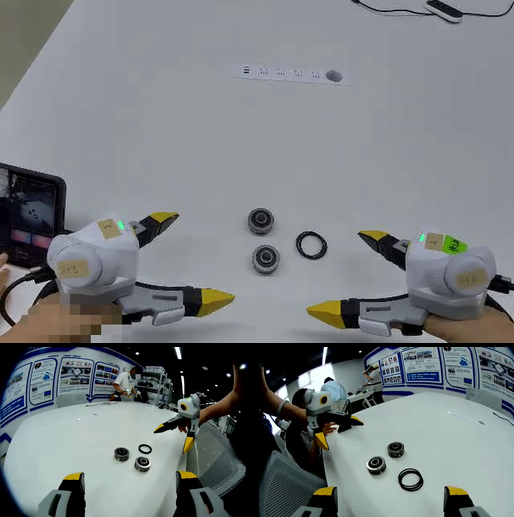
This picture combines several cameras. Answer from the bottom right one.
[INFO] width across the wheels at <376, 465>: 1.6 inches
